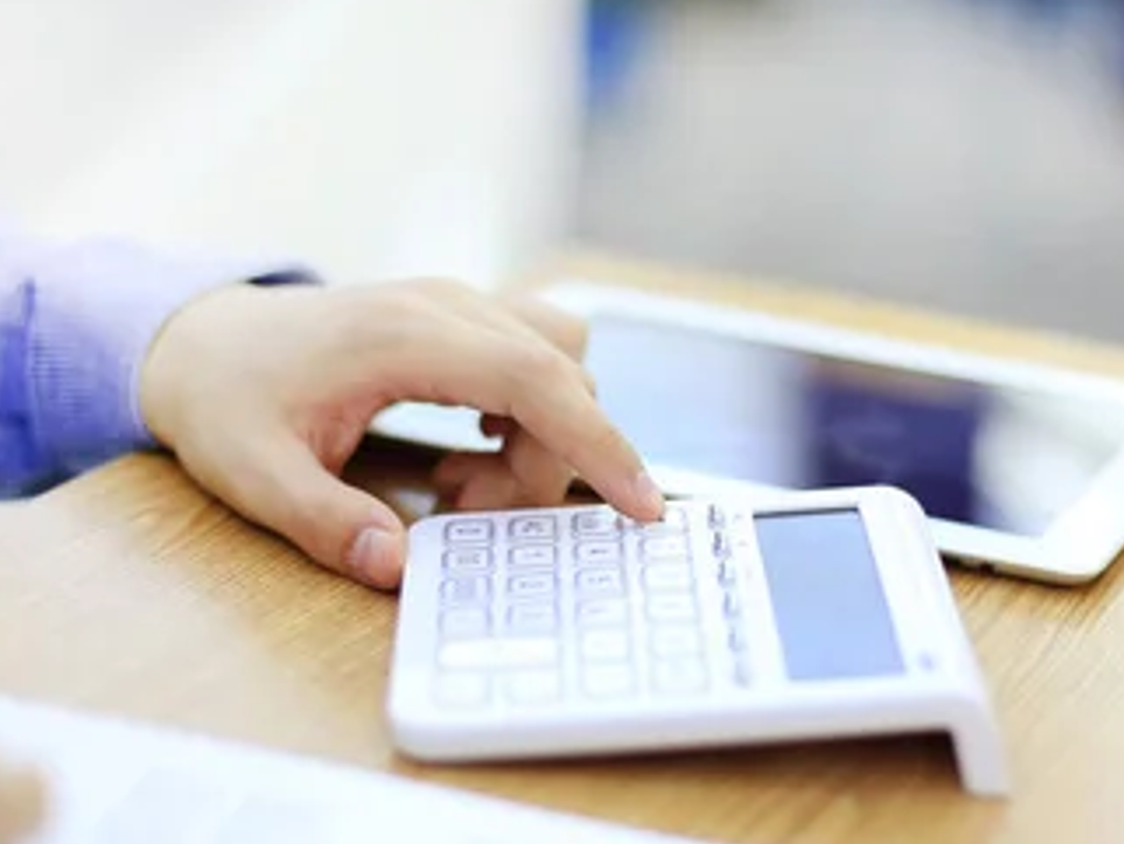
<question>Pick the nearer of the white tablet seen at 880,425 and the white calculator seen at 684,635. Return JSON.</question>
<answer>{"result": "white calculator"}</answer>
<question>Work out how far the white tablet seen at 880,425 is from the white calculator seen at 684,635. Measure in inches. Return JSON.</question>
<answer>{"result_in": 7.3}</answer>
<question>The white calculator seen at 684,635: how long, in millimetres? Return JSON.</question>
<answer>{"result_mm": 154}</answer>
